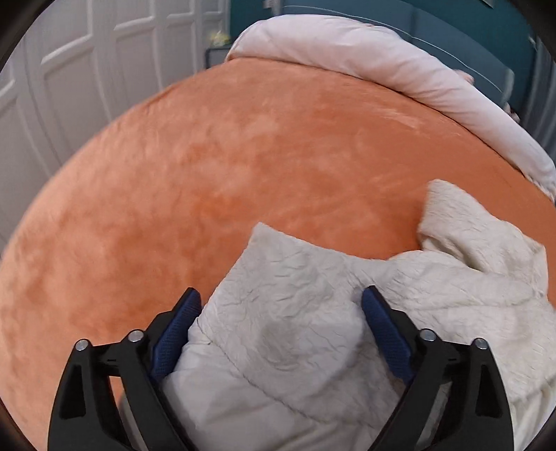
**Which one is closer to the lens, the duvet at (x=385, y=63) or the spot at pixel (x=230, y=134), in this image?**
the spot at pixel (x=230, y=134)

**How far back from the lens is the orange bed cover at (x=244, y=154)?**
21.5 cm

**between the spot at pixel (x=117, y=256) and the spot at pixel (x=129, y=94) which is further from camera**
the spot at pixel (x=129, y=94)

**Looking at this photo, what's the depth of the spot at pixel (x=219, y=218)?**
16.4 cm

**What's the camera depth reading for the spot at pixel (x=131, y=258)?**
13.8 cm

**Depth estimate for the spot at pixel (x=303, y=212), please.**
17.4 cm

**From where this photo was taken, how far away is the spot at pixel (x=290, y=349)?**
9.1 cm

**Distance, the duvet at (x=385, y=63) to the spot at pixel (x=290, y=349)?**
76.9 cm

